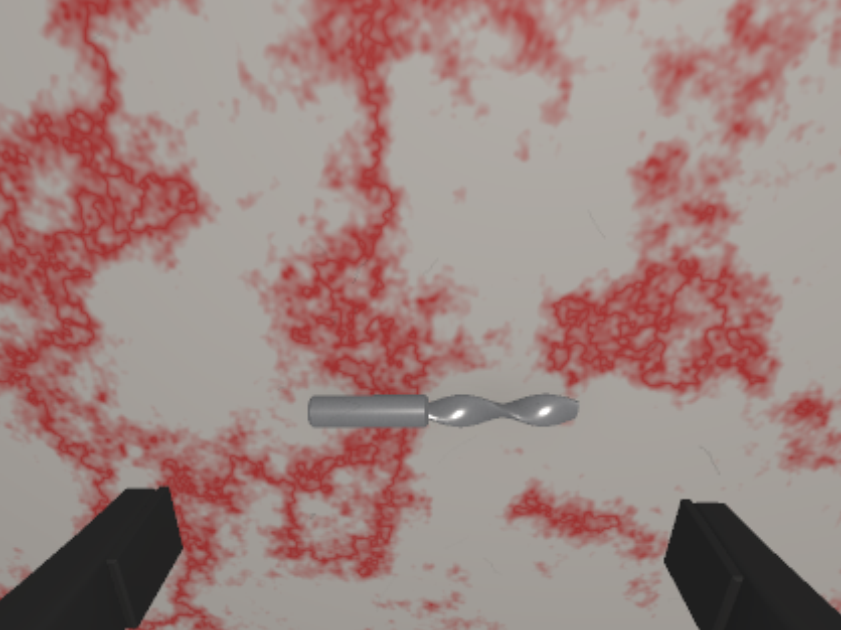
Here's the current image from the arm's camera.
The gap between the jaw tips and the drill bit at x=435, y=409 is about 9.2 cm.
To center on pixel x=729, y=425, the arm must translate right.
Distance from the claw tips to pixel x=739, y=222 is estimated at 15.3 cm.
